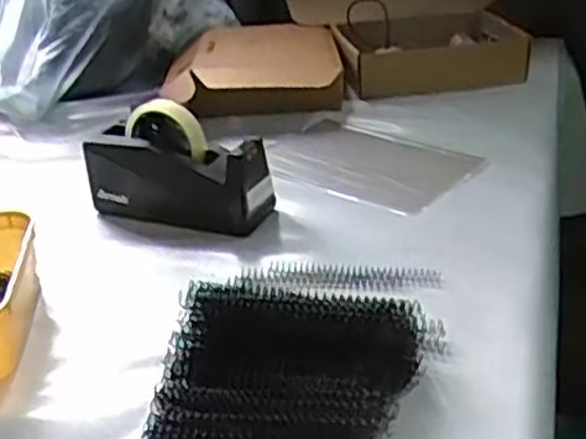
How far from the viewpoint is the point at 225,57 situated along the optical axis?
1.279 meters

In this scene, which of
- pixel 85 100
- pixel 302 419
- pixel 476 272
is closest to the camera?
pixel 302 419

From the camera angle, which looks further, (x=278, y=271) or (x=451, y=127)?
(x=451, y=127)

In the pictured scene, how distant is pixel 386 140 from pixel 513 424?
55.6 centimetres

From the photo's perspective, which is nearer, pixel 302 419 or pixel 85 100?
pixel 302 419

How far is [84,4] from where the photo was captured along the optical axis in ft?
3.836

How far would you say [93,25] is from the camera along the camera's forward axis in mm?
1198

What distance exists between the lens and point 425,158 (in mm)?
976

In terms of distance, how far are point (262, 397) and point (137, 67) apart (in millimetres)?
881

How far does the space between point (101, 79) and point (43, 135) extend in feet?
0.523

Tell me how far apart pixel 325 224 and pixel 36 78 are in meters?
0.529

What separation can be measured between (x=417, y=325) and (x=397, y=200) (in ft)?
1.134

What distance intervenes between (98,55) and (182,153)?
1.647ft

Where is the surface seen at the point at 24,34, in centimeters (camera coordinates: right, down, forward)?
(-39.6, -27.3, 112.0)

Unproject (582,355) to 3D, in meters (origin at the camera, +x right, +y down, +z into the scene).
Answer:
(0.585, 0.274, 1.591)

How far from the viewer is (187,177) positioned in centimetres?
82.8

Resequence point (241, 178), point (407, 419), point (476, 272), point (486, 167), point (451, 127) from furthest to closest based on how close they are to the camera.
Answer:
1. point (451, 127)
2. point (486, 167)
3. point (241, 178)
4. point (476, 272)
5. point (407, 419)

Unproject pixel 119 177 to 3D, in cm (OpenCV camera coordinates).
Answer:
(-19.4, -4.7, 85.6)

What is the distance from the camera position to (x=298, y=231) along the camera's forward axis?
2.700 feet

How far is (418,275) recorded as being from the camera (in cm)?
71.9

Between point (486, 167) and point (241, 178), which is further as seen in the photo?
point (486, 167)

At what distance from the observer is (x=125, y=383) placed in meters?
0.615

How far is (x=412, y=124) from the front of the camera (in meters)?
1.093
